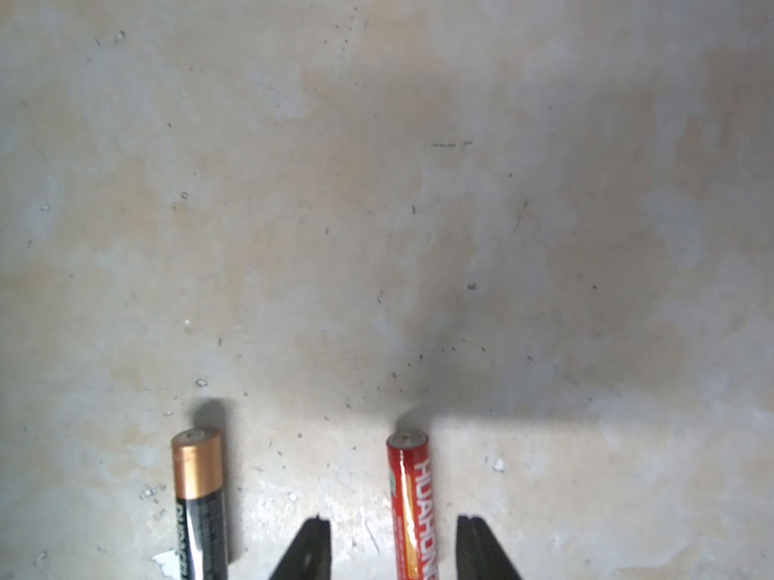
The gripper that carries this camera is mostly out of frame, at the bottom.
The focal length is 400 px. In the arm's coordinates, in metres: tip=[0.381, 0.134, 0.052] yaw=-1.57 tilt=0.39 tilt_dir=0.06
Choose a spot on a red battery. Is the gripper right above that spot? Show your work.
Red battery: pixel (409, 455)
Going straight down, the gripper lands at: (392, 488)
Offset right in the picture ≈ 0.005 m
Offset up in the picture ≈ 0.010 m
Picture right, in the arm's axes = (cos(yaw), sin(yaw)) = (cos(-1.57), sin(-1.57)) = (0.001, -1.000)
Picture up, in the arm's axes = (-sin(yaw), cos(yaw)) = (1.000, 0.001)
Move = offset right × picture right + offset up × picture up = 0.005 × (0.001, -1.000) + 0.010 × (1.000, 0.001) = (0.010, -0.005) m
New position = tip + move = (0.381, 0.134) + (0.010, -0.005) = (0.391, 0.129) m
Length of the move = √(0.010² + (-0.005)²) = 0.011 m
Lined up (within 0.02 m)? 0.011 < 0.02, so yes
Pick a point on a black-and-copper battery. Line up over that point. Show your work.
Black-and-copper battery: pixel (196, 445)
Going straight down, the gripper lands at: (392, 488)
Offset right in the picture ≈ -0.058 m
Offset up in the picture ≈ 0.012 m
Picture right, in the arm's axes = (cos(yaw), sin(yaw)) = (cos(-1.57), sin(-1.57)) = (0.001, -1.000)
Picture up, in the arm's axes = (-sin(yaw), cos(yaw)) = (1.000, 0.001)
Move = offset right × picture right + offset up × picture up = -0.058 × (0.001, -1.000) + 0.012 × (1.000, 0.001) = (0.012, 0.058) m
New position = tip + move = (0.381, 0.134) + (0.012, 0.058) = (0.393, 0.192) m
Length of the move = √(0.012² + 0.058²) = 0.059 m
Lined up to begin with (within 0.02 m)? 0.059 ≥ 0.02, so no
